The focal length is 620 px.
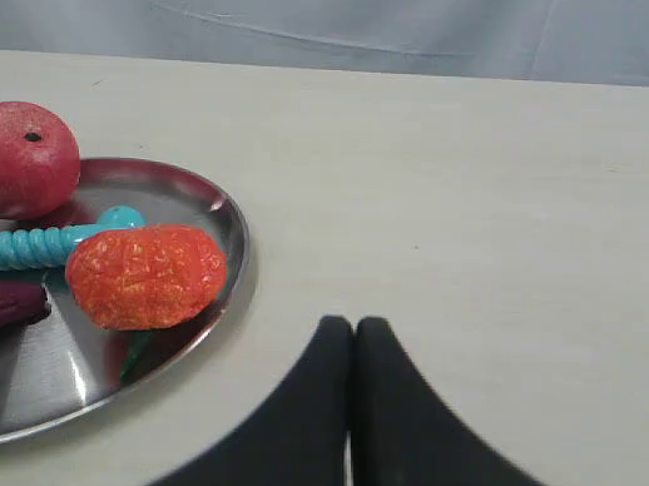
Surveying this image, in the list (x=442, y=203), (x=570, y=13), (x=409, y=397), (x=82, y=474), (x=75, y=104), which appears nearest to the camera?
(x=409, y=397)

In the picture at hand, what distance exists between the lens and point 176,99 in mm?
629

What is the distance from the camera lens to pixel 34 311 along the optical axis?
1.242 feet

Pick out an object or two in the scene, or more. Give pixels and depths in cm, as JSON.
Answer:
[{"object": "plate", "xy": [28, 388], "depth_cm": 34.1}]

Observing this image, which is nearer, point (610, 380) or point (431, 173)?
point (610, 380)

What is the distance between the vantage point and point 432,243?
17.09 inches

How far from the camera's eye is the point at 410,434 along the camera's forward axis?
78 millimetres

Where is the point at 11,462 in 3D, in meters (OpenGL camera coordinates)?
(-0.150, -0.105, -0.311)

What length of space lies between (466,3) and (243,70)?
42.2 cm

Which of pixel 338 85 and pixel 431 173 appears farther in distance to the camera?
pixel 338 85

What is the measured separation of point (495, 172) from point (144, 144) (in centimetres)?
30.8

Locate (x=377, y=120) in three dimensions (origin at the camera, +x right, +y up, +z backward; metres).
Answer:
(0.051, 0.117, -0.584)

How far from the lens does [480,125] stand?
0.570 metres

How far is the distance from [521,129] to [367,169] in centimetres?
16.0

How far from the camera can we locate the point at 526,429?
1.036 feet

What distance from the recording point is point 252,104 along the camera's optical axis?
0.618m

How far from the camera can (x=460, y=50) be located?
971 mm

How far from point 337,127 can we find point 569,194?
0.711 feet
